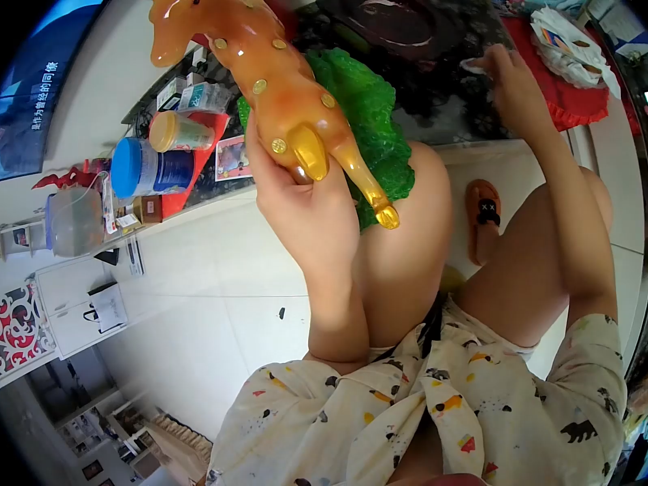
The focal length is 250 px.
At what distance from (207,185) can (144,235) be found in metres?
1.199

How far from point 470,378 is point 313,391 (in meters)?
0.188

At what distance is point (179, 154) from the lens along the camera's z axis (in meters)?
0.455

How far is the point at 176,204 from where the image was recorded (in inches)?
21.61

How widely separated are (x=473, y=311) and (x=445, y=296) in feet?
0.305

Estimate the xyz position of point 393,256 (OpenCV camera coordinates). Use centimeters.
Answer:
(8.3, 1.6, 29.0)

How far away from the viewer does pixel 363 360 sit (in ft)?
1.188

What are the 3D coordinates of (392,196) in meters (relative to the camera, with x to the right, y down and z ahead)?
(0.069, -0.048, 0.244)

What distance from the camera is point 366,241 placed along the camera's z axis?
29.4cm

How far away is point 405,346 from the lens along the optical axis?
337mm

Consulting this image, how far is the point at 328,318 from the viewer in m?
0.238

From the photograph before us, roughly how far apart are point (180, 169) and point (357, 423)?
56.0 cm

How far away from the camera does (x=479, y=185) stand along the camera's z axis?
0.618 metres

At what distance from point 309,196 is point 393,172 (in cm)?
10.7

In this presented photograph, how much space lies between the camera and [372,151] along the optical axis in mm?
198

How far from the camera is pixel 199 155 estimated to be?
1.618 ft

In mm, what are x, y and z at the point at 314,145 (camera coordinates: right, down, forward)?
(-6, -54, 130)
